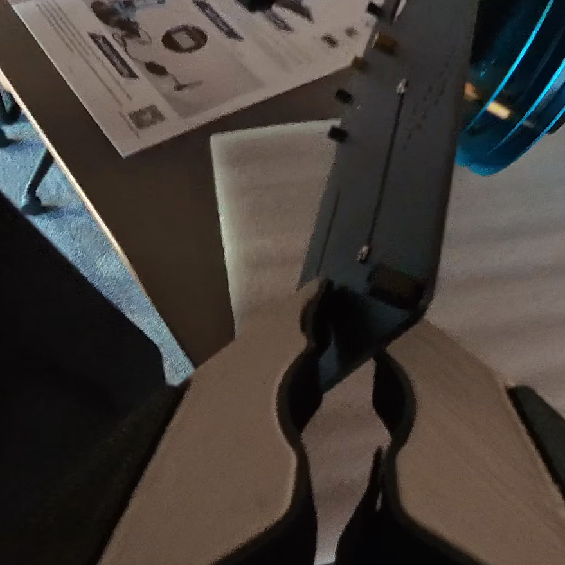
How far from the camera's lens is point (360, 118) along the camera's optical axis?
183mm

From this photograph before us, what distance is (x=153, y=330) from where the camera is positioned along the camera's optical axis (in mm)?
1574

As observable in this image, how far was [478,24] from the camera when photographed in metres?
0.22

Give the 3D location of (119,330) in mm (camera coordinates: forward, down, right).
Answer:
(295, 28, -85)

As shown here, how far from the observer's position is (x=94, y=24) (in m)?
0.46

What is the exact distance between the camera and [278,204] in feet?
1.10

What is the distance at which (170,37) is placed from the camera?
0.45 m

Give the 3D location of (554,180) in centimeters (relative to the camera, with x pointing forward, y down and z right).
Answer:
(33.1, -6.7, 18.2)

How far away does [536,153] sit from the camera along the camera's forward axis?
346mm

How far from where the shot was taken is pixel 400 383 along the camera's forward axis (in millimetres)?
93

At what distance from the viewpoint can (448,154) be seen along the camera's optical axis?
101 mm

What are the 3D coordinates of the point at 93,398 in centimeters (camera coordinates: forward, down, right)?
(25.7, 5.7, -8.7)
